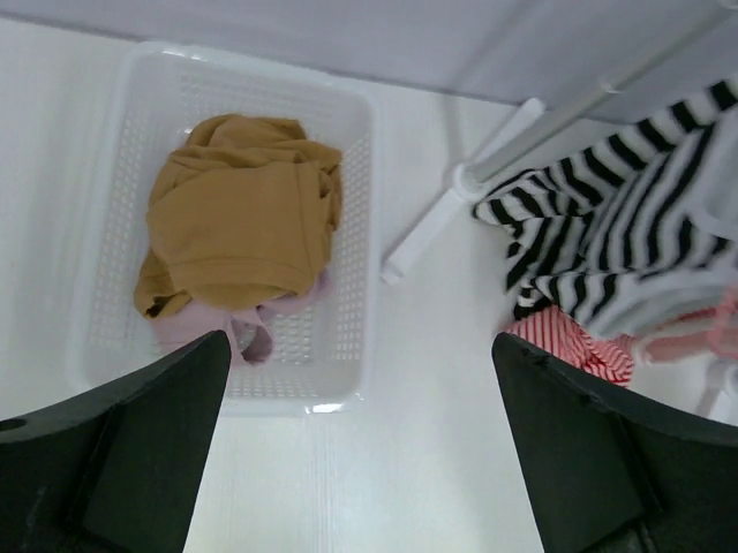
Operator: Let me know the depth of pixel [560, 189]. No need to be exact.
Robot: 0.62 metres.
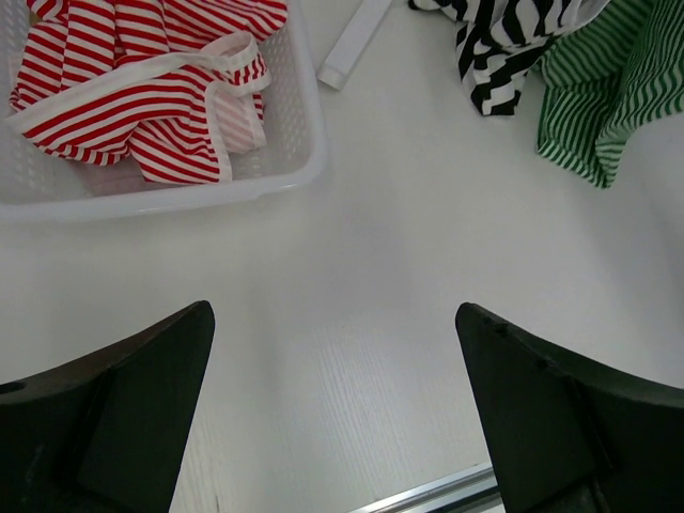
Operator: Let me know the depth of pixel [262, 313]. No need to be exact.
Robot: 0.40 metres.
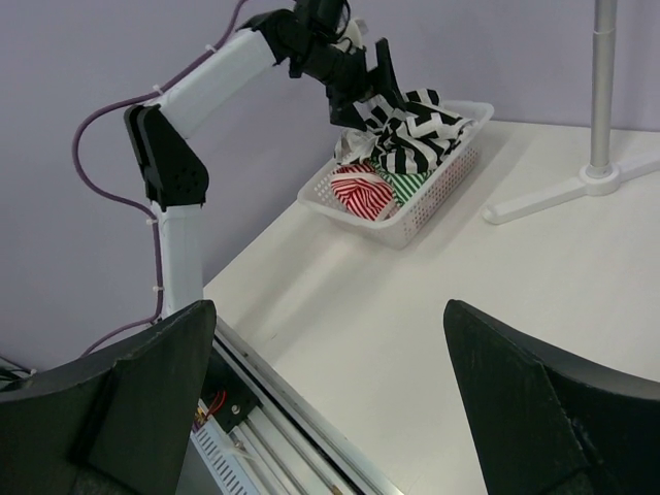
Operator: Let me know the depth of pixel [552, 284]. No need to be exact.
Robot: 0.57 metres.
